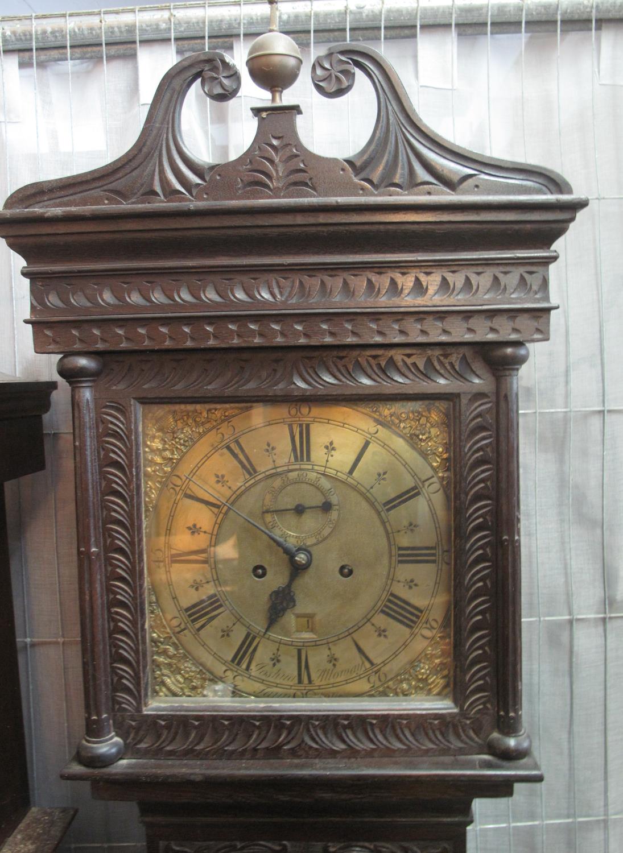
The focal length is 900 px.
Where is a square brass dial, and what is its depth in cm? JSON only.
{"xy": [298, 550], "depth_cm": 88.7}
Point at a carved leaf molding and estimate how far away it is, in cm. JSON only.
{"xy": [287, 289], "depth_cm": 84.3}
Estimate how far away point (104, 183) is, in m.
0.856
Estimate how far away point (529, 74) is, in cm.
108.1
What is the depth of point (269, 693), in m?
0.895
